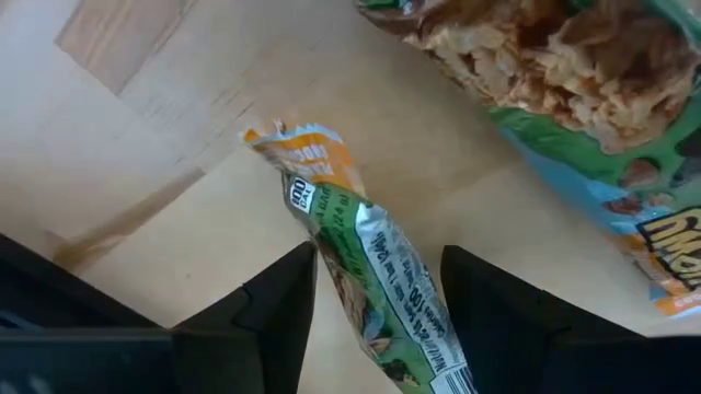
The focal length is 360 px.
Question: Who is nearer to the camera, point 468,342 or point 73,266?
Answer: point 468,342

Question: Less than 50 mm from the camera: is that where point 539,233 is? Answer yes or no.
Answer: no

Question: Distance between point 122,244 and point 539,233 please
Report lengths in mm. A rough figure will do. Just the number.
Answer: 141

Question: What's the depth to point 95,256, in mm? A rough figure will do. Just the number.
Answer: 133

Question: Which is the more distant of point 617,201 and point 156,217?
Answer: point 156,217

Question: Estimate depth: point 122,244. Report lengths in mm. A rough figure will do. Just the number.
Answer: 127

